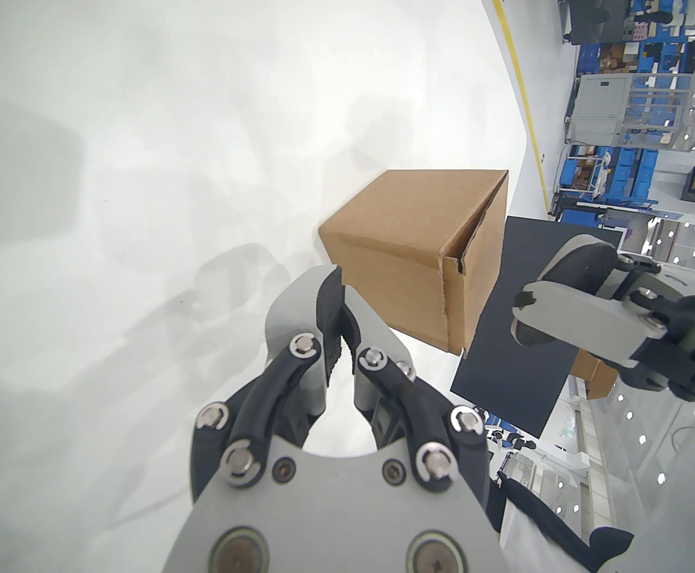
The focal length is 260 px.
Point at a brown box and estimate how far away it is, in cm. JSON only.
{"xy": [418, 241], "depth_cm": 11.7}
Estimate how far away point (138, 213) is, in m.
0.09
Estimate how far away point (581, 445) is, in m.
4.71
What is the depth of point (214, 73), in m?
0.10
